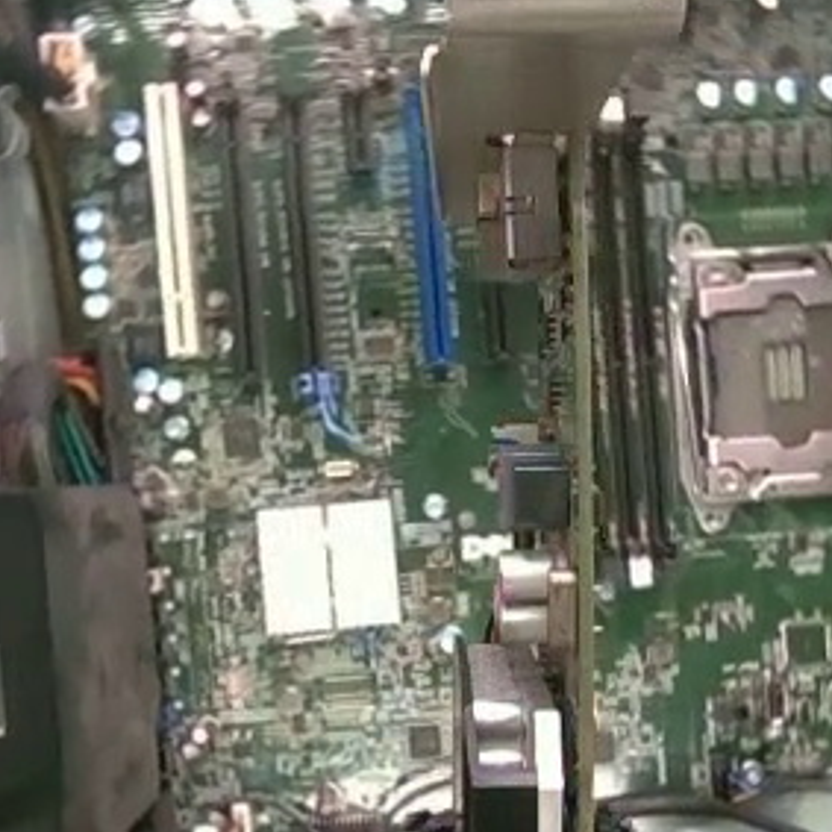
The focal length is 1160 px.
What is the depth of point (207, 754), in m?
0.385
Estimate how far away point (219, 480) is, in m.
0.382
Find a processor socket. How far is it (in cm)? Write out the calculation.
Location: (777, 327)
Edges: (774, 248), (792, 494)
Apparent size = √((792 − 774)² + (494 − 248)²) = 247 px
Physical size ≈ 8.3 cm
Depth = focal length × physical size / apparent size = 1160 × 8.3 / 247 = 39.0 cm
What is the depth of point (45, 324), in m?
0.359
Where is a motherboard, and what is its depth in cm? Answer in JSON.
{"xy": [830, 530], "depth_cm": 39.3}
